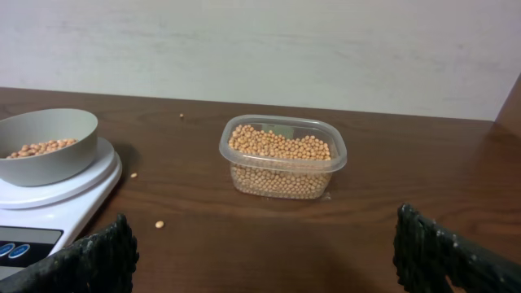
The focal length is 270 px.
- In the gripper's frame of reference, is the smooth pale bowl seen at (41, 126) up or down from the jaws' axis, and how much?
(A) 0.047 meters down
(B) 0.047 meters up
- (A)
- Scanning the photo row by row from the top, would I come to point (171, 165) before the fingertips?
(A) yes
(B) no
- (A)
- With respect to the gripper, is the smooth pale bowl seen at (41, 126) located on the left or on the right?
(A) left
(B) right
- (A)
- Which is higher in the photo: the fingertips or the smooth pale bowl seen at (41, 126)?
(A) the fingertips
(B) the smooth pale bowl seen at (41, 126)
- (B)
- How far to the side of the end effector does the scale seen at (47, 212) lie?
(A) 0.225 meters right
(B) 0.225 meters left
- (B)
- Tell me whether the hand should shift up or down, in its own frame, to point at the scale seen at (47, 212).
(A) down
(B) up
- (A)
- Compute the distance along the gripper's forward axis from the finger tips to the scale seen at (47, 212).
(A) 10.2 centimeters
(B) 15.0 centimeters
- (B)
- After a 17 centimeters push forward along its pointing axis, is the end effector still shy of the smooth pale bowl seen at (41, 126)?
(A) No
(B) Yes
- (B)
